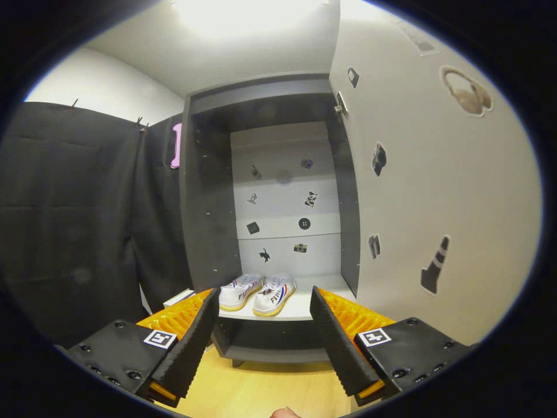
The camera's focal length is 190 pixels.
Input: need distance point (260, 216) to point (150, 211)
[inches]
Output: 22.8
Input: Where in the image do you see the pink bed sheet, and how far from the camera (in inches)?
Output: pink bed sheet not found
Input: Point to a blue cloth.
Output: blue cloth not visible
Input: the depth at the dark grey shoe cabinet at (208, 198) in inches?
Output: 17.3
